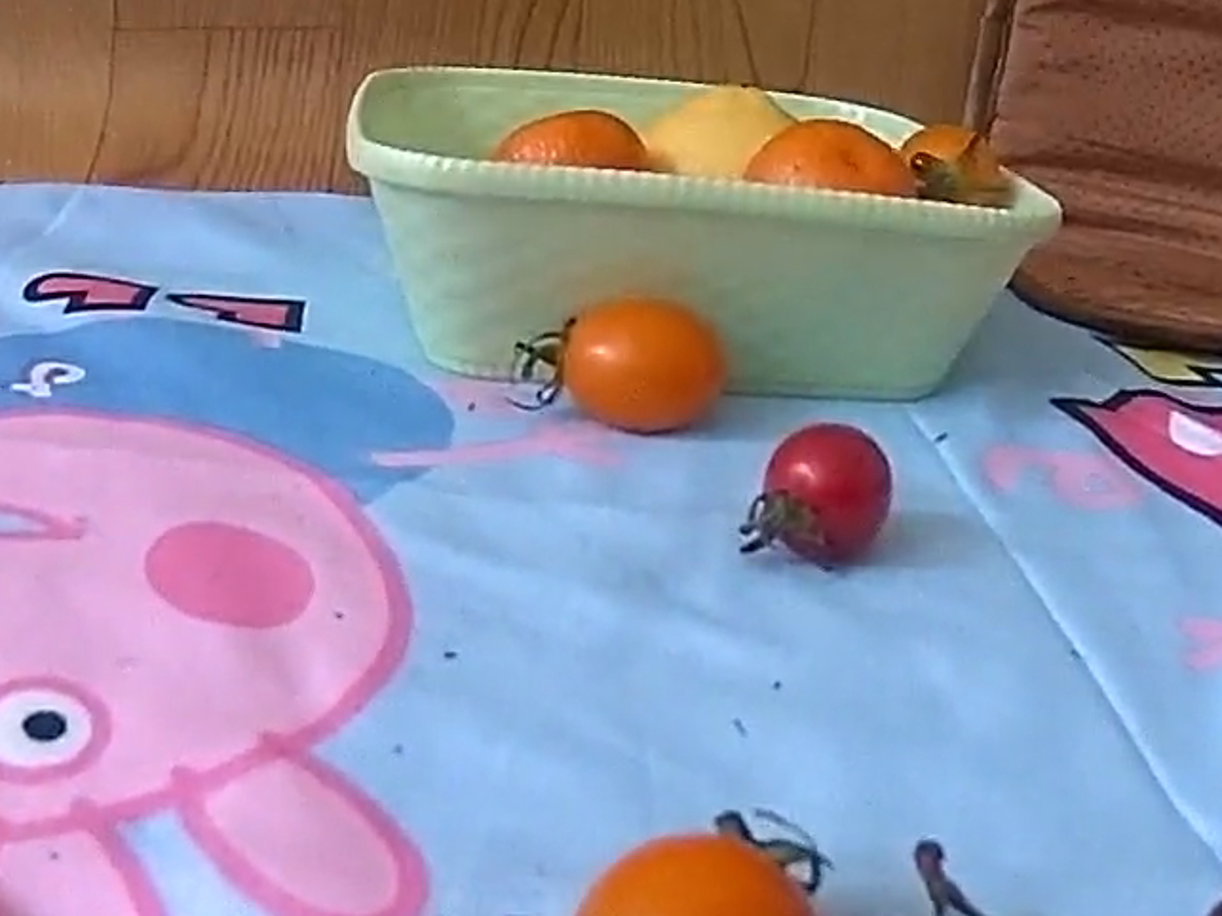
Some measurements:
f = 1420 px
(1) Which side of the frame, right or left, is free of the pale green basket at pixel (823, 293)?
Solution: left
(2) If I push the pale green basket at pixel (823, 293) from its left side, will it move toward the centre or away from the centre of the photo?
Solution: away from the centre
